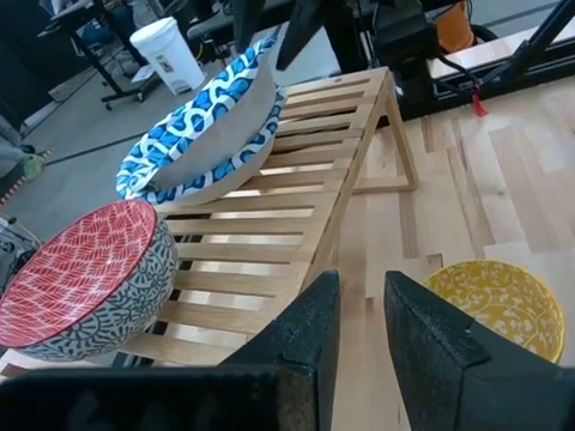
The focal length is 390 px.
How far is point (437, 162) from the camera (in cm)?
53.5
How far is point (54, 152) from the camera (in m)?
3.94
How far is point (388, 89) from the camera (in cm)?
41.2
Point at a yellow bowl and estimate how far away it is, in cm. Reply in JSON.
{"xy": [489, 287], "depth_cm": 34.8}
